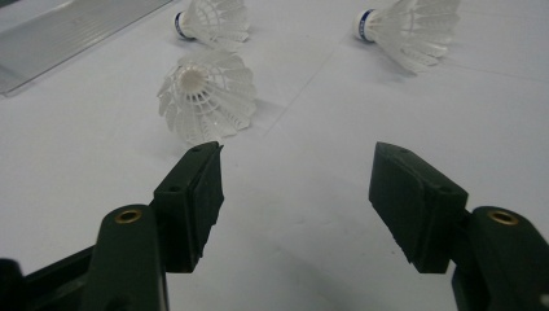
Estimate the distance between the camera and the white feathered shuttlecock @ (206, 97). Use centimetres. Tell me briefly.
The camera is 18.4 centimeters from the white feathered shuttlecock @ (206, 97).

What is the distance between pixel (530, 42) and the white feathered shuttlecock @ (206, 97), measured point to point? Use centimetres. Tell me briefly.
That's roughly 27.5 centimeters.

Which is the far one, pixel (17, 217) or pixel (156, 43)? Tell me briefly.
It would be pixel (156, 43).

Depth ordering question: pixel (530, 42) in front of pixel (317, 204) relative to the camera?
No

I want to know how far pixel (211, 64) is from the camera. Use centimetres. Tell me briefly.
Pixel (211, 64) sits about 17.5 centimeters away.

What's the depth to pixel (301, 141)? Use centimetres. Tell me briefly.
Depth: 18.8 centimeters.

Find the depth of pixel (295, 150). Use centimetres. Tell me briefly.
Approximately 18.4 centimeters.

